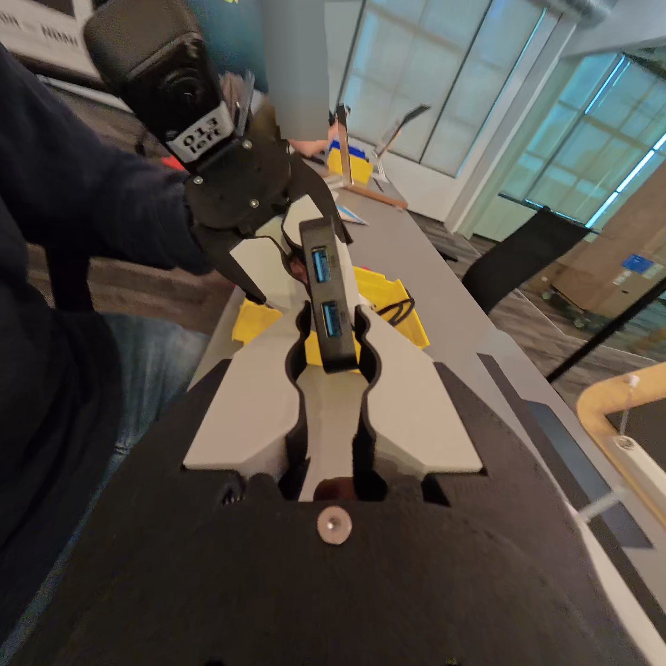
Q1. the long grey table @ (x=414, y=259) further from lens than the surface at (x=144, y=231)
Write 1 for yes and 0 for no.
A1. 1

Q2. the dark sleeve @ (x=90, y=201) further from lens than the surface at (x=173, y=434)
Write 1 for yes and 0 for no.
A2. 1

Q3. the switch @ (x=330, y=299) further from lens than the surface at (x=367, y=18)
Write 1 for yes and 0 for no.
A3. 0

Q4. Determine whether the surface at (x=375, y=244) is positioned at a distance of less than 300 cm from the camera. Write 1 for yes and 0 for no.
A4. 1

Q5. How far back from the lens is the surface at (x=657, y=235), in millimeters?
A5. I'd say 2596 mm.

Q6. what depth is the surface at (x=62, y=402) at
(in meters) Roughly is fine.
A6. Approximately 0.27 m.

